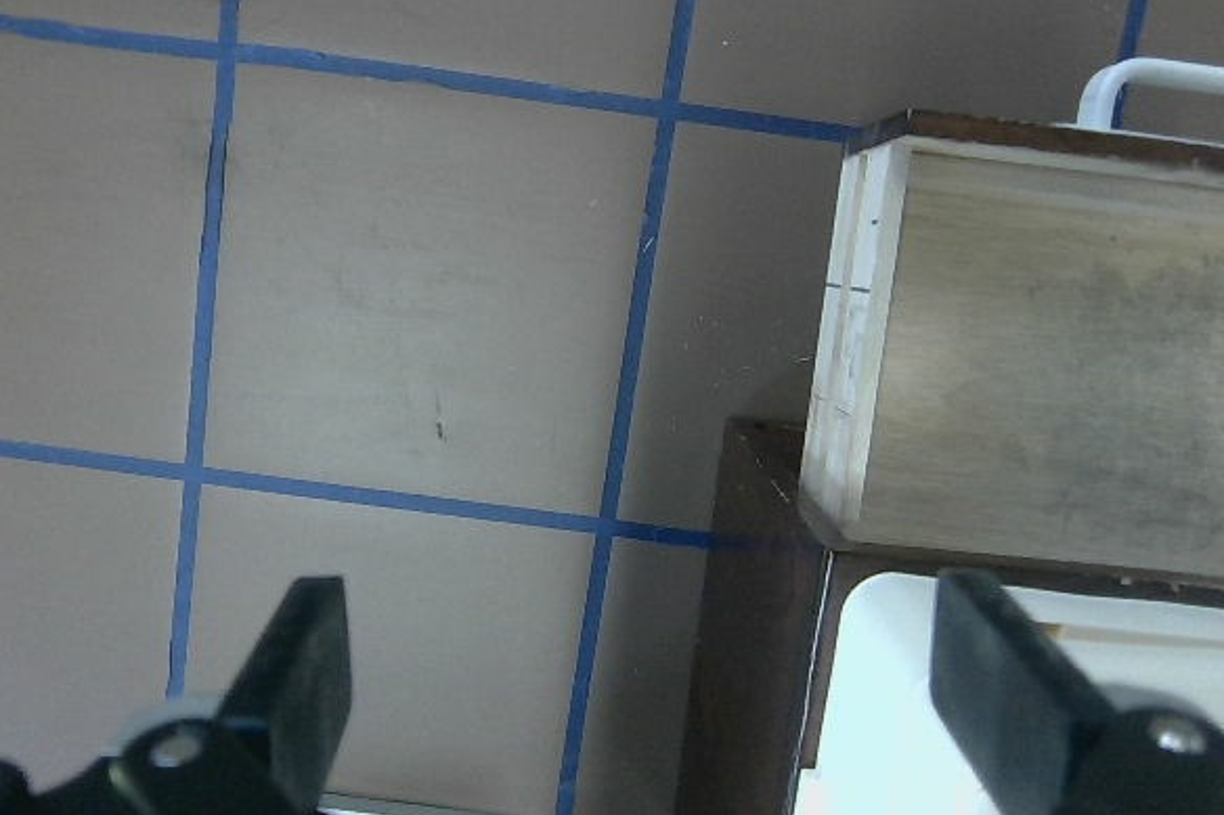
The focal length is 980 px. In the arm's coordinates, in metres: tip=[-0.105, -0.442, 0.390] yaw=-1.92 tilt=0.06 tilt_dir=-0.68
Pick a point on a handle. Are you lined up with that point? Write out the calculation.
Handle: at (1155, 72)
Going straight down, the gripper lands at: (593, 313)
Error right in the image ≈ 0.215 m
Error up in the image ≈ 0.108 m
Image right, in the arm's axes = (cos(yaw), sin(yaw)) = (cos(-1.92), sin(-1.92)) = (-0.342, -0.940)
Image up, in the arm's axes = (-sin(yaw), cos(yaw)) = (0.940, -0.342)
Move = error right * image right + error up * image up = 0.215 * (-0.342, -0.940) + 0.108 * (0.940, -0.342) = (0.028, -0.239) m
New position = tip + move = (-0.105, -0.442) + (0.028, -0.239) = (-0.077, -0.681) m
Length of the move = sqrt(0.028^2 + (-0.239)^2) = 0.241 m
Lined up (within 0.02 m)? 0.241 >= 0.02, so no
